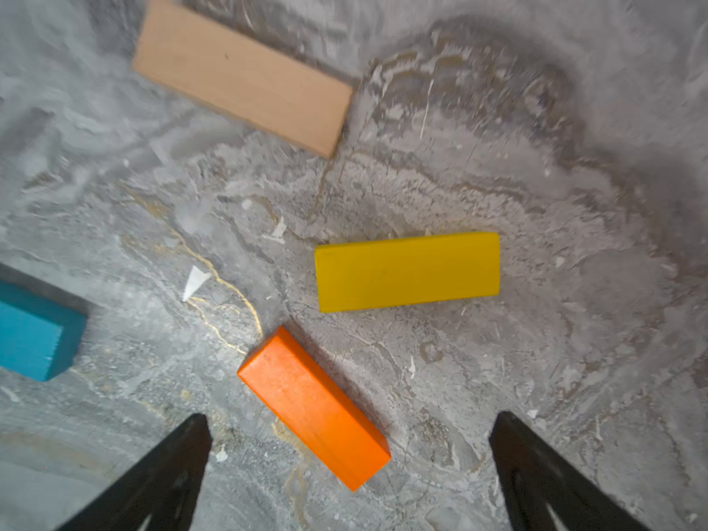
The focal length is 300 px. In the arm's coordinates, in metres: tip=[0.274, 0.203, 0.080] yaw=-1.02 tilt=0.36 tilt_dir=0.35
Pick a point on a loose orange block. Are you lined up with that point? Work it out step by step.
Loose orange block: at (314, 407)
Going straight down, the gripper lands at: (346, 344)
Offset right in the picture ≈ -0.016 m
Offset up in the picture ≈ -0.026 m
Picture right, in the arm's axes = (cos(yaw), sin(yaw)) = (cos(-1.02), sin(-1.02)) = (0.523, -0.852)
Picture up, in the arm's axes = (-sin(yaw), cos(yaw)) = (0.852, 0.523)
Move = offset right × picture right + offset up × picture up = -0.016 × (0.523, -0.852) + (-0.026) × (0.852, 0.523) = (-0.031, 0.000) m
New position = tip + move = (0.274, 0.203) + (-0.031, 0.000) = (0.243, 0.203) m
Distance to move = √((-0.031)² + 0.000²) = 0.031 m
Lined up (within 0.02 m)? 0.031 ≥ 0.02, so no
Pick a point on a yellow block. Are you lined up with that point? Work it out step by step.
Yellow block: at (409, 271)
Going straight down, the gripper lands at: (346, 344)
Offset right in the picture ≈ 0.030 m
Offset up in the picture ≈ 0.040 m
Picture right, in the arm's axes = (cos(yaw), sin(yaw)) = (cos(-1.02), sin(-1.02)) = (0.523, -0.852)
Picture up, in the arm's axes = (-sin(yaw), cos(yaw)) = (0.852, 0.523)
Move = offset right × picture right + offset up × picture up = 0.030 × (0.523, -0.852) + 0.040 × (0.852, 0.523) = (0.050, -0.005) m
New position = tip + move = (0.274, 0.203) + (0.050, -0.005) = (0.324, 0.198) m
Distance to move = √(0.050² + (-0.005)²) = 0.050 m
Lined up (within 0.02 m)? 0.050 ≥ 0.02, so no
